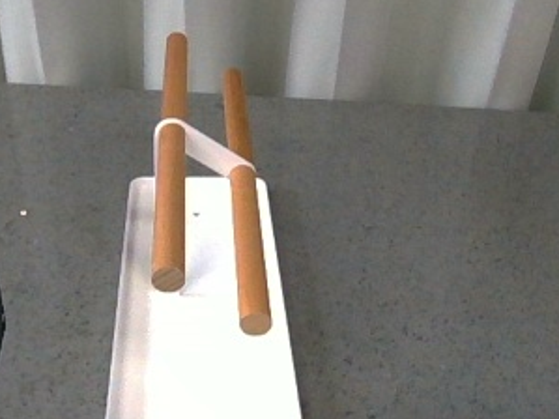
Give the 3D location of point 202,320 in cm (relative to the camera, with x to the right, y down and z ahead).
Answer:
(-4.9, 7.0, 48.1)

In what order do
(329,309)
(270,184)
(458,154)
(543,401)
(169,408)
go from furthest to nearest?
(458,154)
(270,184)
(329,309)
(543,401)
(169,408)

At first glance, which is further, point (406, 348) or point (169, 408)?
point (406, 348)

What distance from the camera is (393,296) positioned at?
519mm

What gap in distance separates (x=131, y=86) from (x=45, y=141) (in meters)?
0.14

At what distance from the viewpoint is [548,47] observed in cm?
75.0

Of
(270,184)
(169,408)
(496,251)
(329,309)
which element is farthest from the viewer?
(270,184)

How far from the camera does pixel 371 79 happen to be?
29.27 inches

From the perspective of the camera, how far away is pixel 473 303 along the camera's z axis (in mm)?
519

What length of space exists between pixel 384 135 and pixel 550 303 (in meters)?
0.23

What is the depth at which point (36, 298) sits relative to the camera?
0.48 metres

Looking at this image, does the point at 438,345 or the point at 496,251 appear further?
the point at 496,251

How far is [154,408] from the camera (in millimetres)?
424

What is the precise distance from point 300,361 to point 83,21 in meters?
0.41

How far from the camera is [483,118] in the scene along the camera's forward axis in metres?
0.73

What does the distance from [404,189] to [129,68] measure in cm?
31.1

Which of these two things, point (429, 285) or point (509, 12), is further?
point (509, 12)

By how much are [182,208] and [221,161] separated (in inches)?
2.96

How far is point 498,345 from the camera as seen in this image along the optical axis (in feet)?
1.61

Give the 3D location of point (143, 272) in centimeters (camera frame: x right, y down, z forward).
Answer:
(-9.4, 4.2, 51.1)

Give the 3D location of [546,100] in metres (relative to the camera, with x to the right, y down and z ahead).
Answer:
(0.279, -0.116, 0.792)

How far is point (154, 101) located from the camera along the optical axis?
2.327 feet

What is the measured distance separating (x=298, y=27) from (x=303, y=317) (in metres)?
0.32
